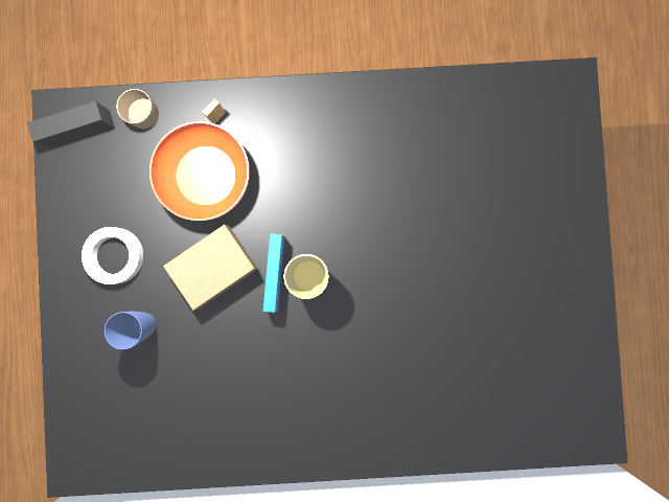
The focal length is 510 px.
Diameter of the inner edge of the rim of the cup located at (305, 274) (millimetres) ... 78
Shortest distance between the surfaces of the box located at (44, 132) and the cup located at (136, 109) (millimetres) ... 30
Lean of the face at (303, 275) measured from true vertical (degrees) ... 90
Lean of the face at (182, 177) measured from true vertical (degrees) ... 90
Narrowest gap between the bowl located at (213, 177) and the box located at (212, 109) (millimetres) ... 10
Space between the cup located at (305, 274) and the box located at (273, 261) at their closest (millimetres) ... 19
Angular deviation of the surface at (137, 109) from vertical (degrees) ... 89
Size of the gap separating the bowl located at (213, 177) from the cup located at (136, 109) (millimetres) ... 54
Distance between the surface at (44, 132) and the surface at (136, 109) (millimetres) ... 179
